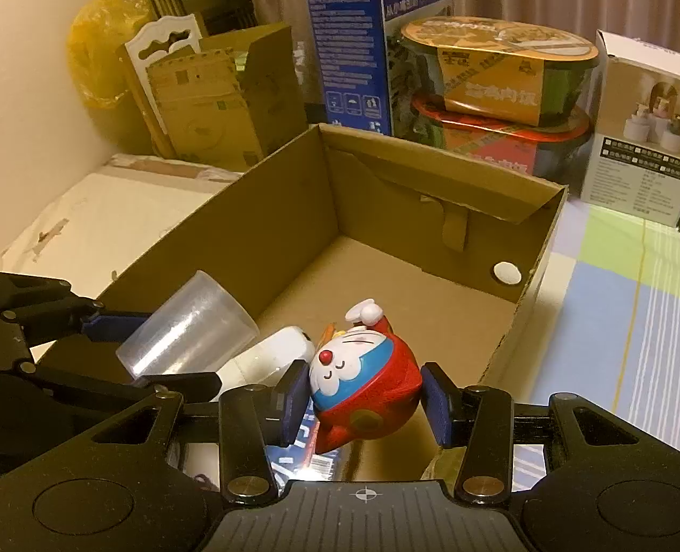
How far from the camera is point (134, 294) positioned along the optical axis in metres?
0.242

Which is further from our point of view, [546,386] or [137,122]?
[137,122]

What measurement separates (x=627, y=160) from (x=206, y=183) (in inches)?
40.31

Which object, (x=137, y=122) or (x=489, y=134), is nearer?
(x=489, y=134)

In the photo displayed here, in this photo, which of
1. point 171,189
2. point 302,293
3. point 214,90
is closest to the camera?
point 302,293

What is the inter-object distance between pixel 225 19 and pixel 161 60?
0.603 metres

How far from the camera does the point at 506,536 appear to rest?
0.044 metres

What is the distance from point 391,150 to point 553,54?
0.185 m

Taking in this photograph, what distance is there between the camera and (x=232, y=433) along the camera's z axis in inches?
2.93

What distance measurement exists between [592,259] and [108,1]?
5.066 feet

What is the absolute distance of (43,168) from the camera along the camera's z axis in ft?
3.827

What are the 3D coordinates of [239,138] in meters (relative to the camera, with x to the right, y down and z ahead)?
(-0.292, -0.393, 1.080)

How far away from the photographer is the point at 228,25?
4.862 feet

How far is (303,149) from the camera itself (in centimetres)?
32.3

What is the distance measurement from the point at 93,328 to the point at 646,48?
53.0cm

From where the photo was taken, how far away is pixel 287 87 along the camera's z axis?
3.610ft

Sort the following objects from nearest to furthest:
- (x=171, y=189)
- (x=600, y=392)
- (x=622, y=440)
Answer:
(x=622, y=440) < (x=600, y=392) < (x=171, y=189)

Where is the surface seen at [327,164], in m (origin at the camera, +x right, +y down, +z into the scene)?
(-0.012, -0.100, 0.351)

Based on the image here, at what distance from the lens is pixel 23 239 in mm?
1132

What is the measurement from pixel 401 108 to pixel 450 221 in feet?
0.680

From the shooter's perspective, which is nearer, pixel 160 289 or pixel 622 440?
pixel 622 440

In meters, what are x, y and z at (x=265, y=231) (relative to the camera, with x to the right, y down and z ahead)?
(-0.062, -0.037, 0.326)

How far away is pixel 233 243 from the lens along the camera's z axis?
0.990ft
